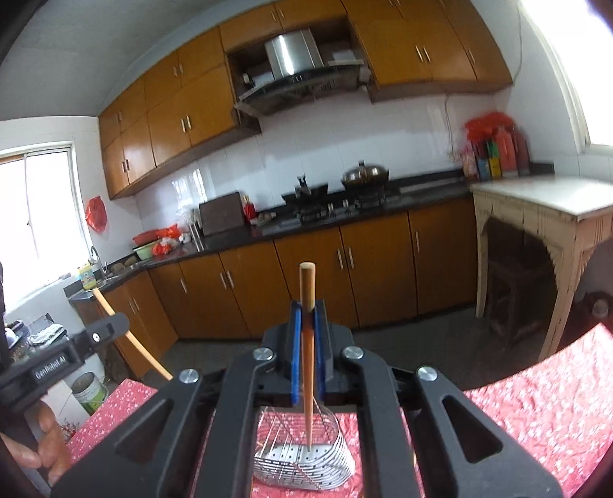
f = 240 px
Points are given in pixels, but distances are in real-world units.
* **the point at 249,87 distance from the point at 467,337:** 2.34 meters.
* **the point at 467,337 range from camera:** 1.06 meters.
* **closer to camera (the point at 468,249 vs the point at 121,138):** The point at 468,249.
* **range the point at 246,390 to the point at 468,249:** 1.48 meters.
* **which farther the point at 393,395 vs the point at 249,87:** The point at 249,87.
